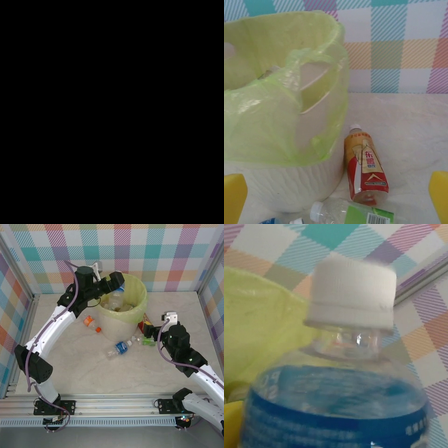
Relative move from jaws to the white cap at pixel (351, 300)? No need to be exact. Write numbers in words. Four millimetres left, forty-three millimetres up and eleven millimetres forward.
